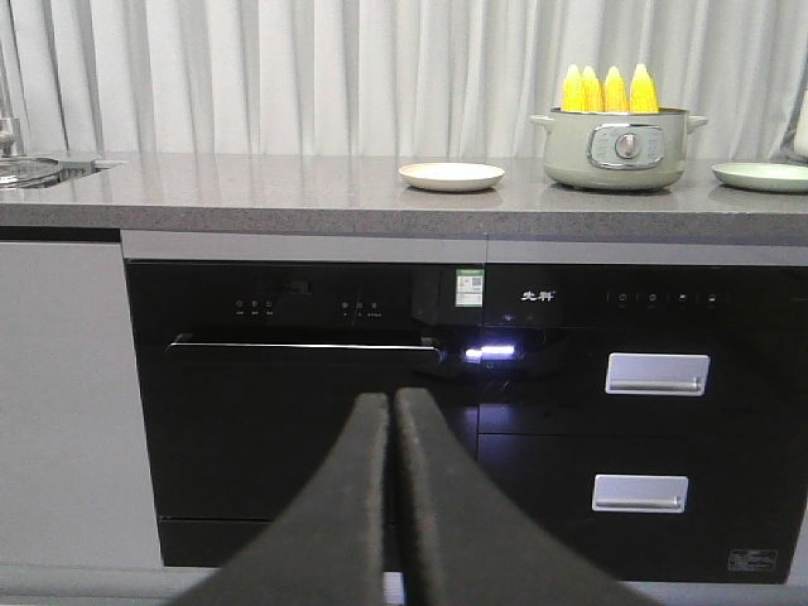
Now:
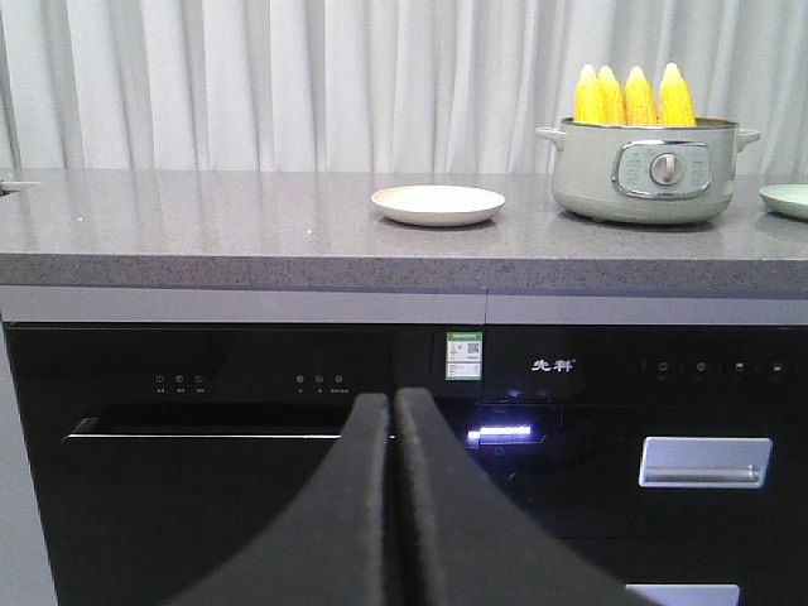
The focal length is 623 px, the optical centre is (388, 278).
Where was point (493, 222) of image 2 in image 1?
[494, 190]
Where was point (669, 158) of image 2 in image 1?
[629, 137]
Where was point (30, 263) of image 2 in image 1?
[148, 213]
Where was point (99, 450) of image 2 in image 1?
[191, 358]
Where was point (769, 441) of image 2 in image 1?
[708, 357]
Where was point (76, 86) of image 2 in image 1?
[151, 84]
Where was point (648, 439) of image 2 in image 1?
[612, 355]
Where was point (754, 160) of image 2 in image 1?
[723, 146]
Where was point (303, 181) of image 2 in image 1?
[338, 162]
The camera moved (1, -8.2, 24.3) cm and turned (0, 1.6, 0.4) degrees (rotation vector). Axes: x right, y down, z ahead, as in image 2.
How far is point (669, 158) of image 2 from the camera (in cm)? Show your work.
Match in image 1: (629, 137)
Lens distortion: small
Corrected for the turn = (629, 137) rotated by (0, -1.6, -0.4) degrees = (608, 137)
Parallax in x = 608 - 669 = -61 px
Pixels from centre = 608 - 388 = 220 px
Depth = (focal length * move right - pixels from centre * move ahead) / parallax = (623 * 1 - 220 * 24.3) / (-61) = (623 - 5346) / (-61) = -4723 / (-61) = 77.4 cm
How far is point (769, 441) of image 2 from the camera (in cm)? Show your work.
Match in image 1: (708, 357)
Lens distortion: small
Corrected for the turn = (708, 357) rotated by (0, -1.6, -0.4) degrees = (687, 354)
Parallax in y = 354 - 441 = -87 px
Pixels from centre = 354 - 278 = 76 px
Depth = (focal length * move down - pixels from centre * move ahead) / parallax = (623 * (-8.2) - 76 * 24.3) / (-87) = (-5108.6 - 1846.8) / (-87) = -6955.4 / (-87) = 79.9 cm
